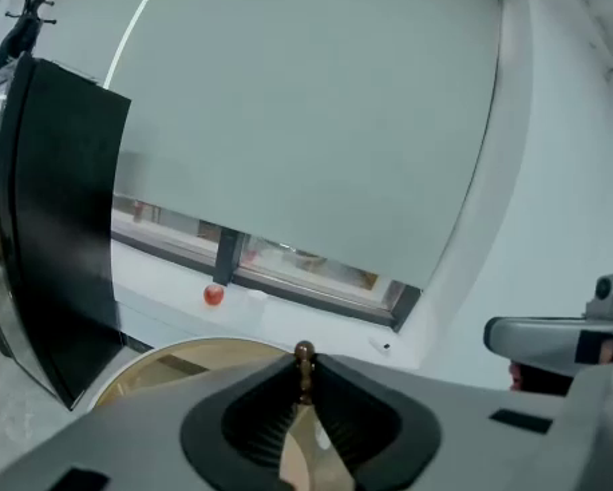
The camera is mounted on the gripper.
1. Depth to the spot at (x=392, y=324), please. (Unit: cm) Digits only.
97.8
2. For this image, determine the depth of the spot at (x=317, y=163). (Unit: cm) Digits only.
70.4
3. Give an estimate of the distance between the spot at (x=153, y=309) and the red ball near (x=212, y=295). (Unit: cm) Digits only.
24.4
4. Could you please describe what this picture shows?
A gripper's-eye view of a room shows a window with a pale roller blind, a small red round object on the sill, dark furniture on the left and a rounded tabletop below.
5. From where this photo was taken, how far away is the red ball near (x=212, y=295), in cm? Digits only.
71.3
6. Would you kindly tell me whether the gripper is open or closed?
The gripper looks nearly closed, with its fingertips close together at a slim brown object.
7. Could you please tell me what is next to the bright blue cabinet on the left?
The cabinet on the left is black, not blue.
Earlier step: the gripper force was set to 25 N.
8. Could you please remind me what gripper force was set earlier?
It was 25 N.
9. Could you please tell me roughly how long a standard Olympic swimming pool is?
About 50 metres.
